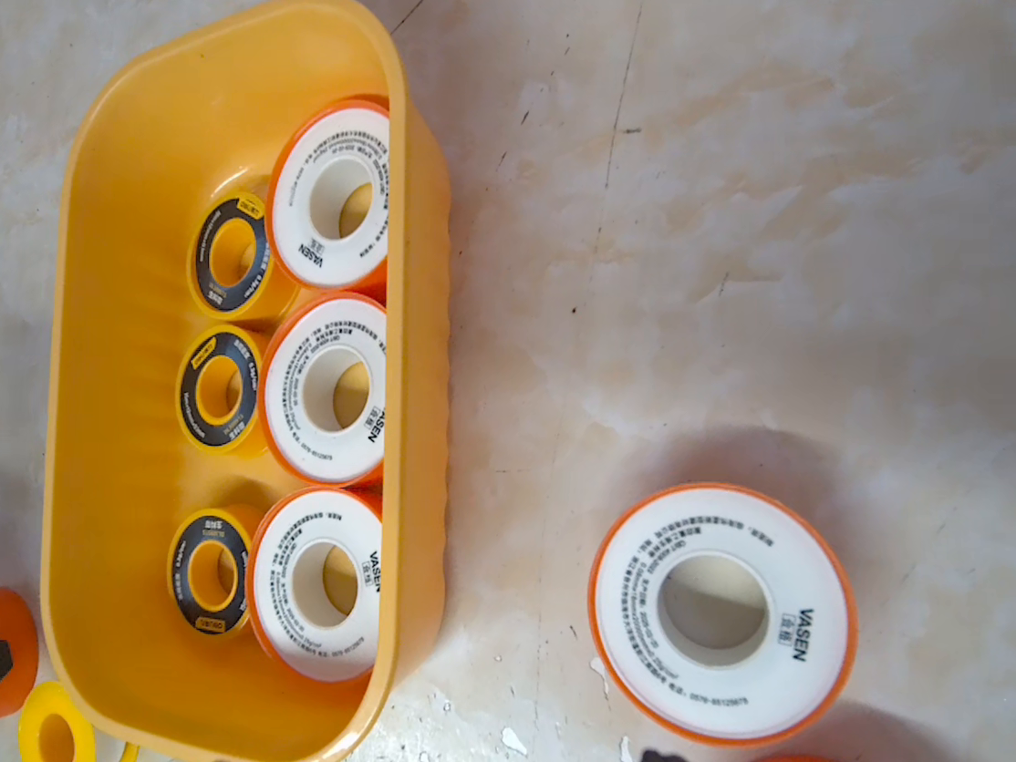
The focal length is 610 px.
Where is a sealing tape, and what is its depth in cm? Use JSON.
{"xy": [721, 595], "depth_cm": 20.4}
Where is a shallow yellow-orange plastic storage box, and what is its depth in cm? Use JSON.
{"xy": [192, 120], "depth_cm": 26.9}
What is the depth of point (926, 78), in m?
0.188
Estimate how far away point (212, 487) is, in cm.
29.4
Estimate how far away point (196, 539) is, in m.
0.276
